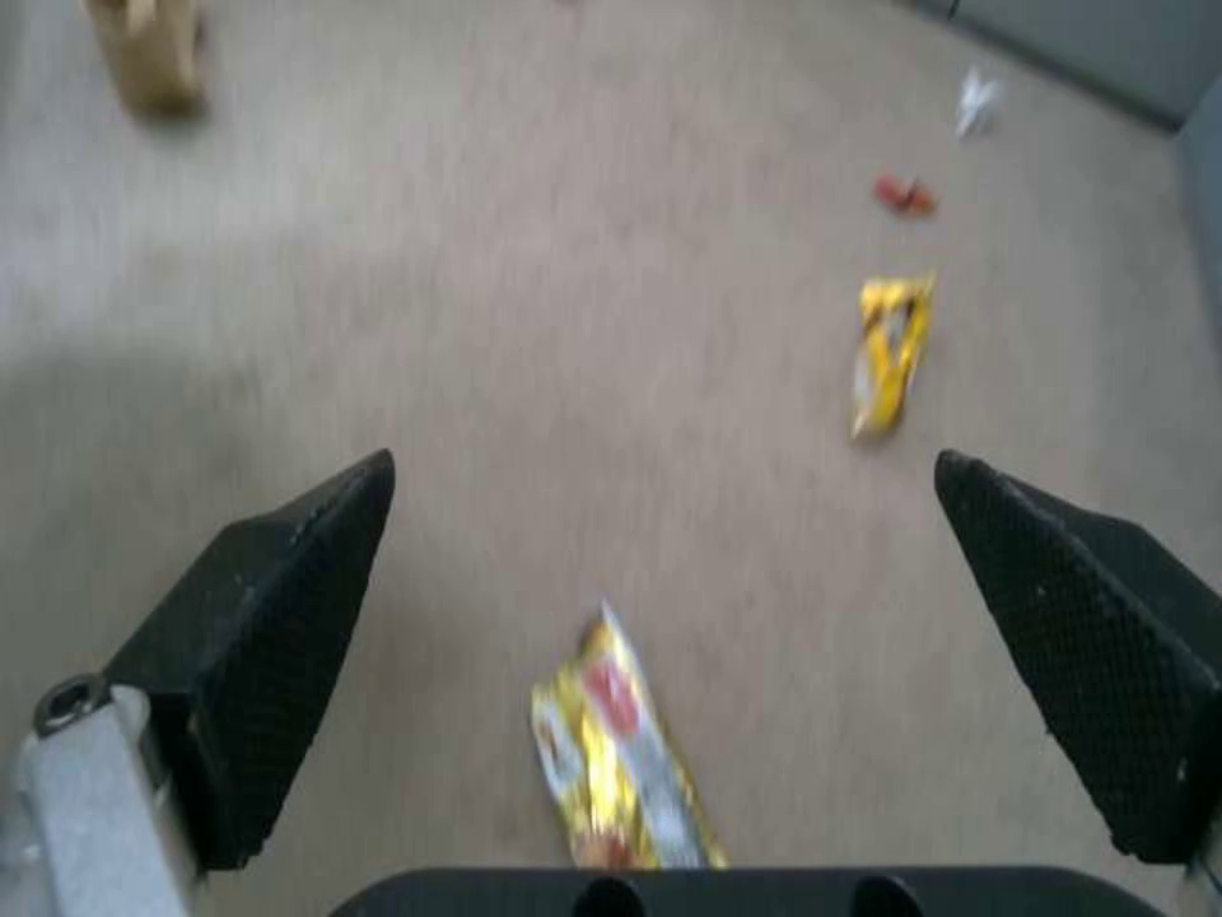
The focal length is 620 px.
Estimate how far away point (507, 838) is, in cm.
29.3
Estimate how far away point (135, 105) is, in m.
0.56
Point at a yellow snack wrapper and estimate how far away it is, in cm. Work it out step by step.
Position in the image: (621, 787)
Endpoints: (548, 786), (665, 734)
Apparent size = sqrt((665 - 548)**2 + (786 - 734)**2) = 128 px
Physical size ~ 6.1 cm
Depth = focal length * physical size / apparent size = 620 * 6.1 / 128 = 29.5 cm
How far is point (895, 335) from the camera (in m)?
0.49
